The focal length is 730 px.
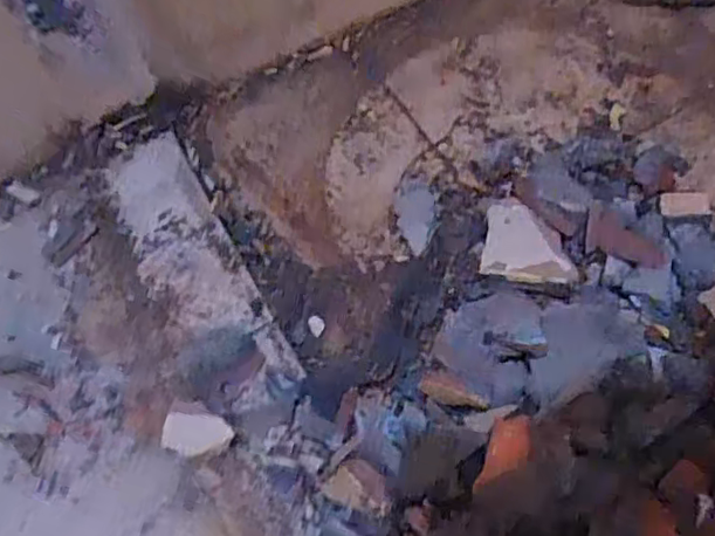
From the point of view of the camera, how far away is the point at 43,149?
0.746m

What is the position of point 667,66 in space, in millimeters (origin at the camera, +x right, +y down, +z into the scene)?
(332, -216, 767)

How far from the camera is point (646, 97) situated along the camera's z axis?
29.25 inches

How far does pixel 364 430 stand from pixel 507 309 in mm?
152

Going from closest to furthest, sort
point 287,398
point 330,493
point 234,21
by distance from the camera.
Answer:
1. point 330,493
2. point 287,398
3. point 234,21

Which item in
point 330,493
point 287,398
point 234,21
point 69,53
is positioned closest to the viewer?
point 330,493

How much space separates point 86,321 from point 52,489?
146mm

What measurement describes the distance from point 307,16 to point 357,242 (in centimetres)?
27.1

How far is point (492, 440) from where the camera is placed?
0.535 metres

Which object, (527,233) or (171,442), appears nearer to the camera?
(171,442)

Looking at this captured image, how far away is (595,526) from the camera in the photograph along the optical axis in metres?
0.502

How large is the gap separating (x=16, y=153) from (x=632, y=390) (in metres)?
0.611

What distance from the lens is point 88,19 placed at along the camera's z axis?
65.6 centimetres

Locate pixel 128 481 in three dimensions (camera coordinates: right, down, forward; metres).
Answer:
(-0.181, 0.169, 0.590)

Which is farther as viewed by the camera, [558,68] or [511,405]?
[558,68]

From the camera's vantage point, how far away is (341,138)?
0.753m

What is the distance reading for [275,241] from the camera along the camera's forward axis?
2.283 ft

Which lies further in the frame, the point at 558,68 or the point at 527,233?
the point at 558,68

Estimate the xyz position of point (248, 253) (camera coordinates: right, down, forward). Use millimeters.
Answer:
(-101, -14, 688)

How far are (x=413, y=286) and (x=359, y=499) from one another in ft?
0.652

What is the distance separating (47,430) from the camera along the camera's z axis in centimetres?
61.2

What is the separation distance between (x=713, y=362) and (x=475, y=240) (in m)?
0.225

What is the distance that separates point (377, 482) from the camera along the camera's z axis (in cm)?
53.2
